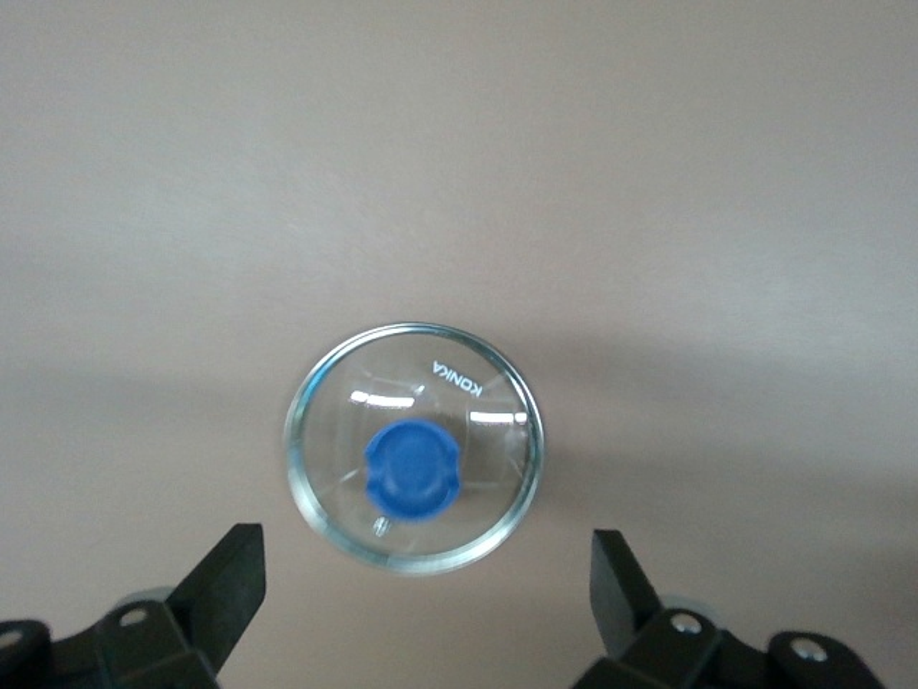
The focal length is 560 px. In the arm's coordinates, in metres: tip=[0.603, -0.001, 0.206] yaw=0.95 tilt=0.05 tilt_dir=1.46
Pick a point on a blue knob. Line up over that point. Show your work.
Blue knob: pixel (412, 455)
Spot straight below the gripper: (435, 439)
Offset right in the picture ≈ -0.014 m
Offset up in the picture ≈ -0.010 m
Picture right, in the arm's axes = (cos(yaw), sin(yaw)) = (cos(0.95), sin(0.95)) = (0.582, 0.813)
Picture up, in the arm's axes = (-sin(yaw), cos(yaw)) = (-0.813, 0.582)
Move = offset right × picture right + offset up × picture up = -0.014 × (0.582, 0.813) + (-0.010) × (-0.813, 0.582) = (0.000, -0.017) m
Goal = tip + move = (0.603, -0.001) + (0.000, -0.017) = (0.603, -0.018) m
Length of the move = √(0.000² + (-0.017)²) = 0.017 m
Lined up already (within 0.02 m)? 0.017 < 0.02, so yes
